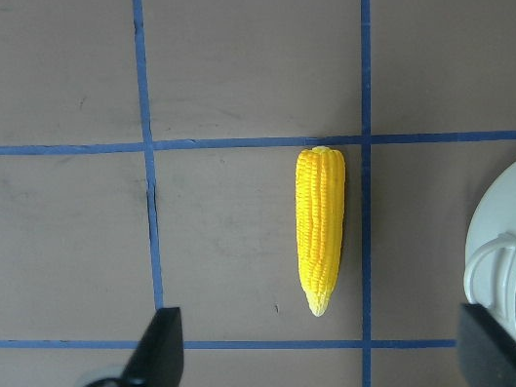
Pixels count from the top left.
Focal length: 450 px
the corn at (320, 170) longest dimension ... 7.1 in
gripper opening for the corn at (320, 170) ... 1.8 in
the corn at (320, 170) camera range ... 17.7 in
